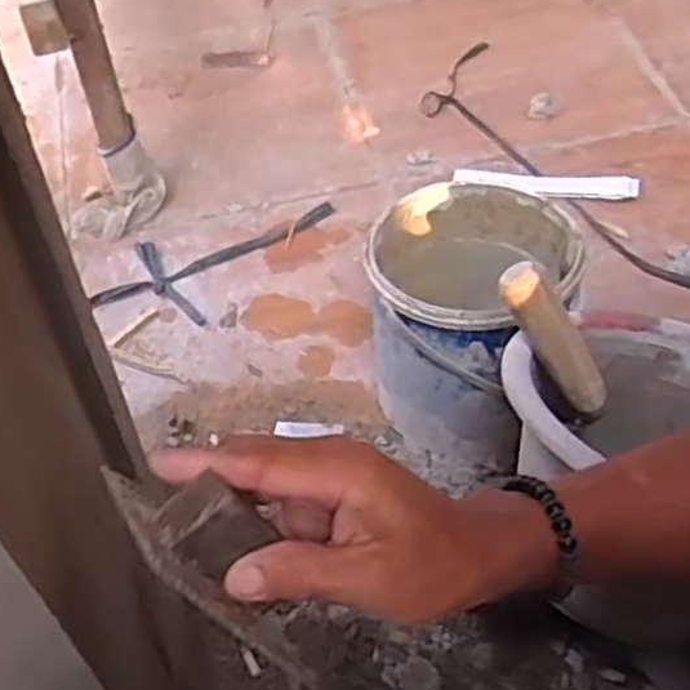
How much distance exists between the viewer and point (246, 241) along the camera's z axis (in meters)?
1.033

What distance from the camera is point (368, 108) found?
118.0 centimetres

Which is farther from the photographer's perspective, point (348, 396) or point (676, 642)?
point (348, 396)

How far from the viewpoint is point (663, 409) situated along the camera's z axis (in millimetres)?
701

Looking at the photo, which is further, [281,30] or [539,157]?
[281,30]

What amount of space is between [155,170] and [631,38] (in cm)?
65.3

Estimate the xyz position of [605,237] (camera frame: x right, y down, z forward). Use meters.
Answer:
(0.284, -0.116, 0.998)

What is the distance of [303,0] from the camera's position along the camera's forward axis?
131.9cm

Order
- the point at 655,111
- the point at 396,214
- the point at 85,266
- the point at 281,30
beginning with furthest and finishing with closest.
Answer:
the point at 281,30
the point at 655,111
the point at 85,266
the point at 396,214

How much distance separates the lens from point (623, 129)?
1.123 m

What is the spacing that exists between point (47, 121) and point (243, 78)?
0.898 ft

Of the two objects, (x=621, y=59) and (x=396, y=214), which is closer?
(x=396, y=214)

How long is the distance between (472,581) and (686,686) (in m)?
0.349

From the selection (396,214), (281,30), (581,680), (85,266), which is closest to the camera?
(581,680)

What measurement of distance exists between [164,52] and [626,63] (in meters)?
0.631

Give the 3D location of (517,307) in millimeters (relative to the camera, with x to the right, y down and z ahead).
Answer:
(116, -25, 607)

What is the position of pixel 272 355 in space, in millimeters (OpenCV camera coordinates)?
(-77, 11, 932)

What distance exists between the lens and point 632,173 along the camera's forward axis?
1071 millimetres

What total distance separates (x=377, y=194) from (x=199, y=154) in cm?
25.2

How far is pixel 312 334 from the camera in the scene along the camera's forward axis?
0.951 metres

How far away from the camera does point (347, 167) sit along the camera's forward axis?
1.119 m

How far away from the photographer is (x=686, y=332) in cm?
69.7

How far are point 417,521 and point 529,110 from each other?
0.899 metres
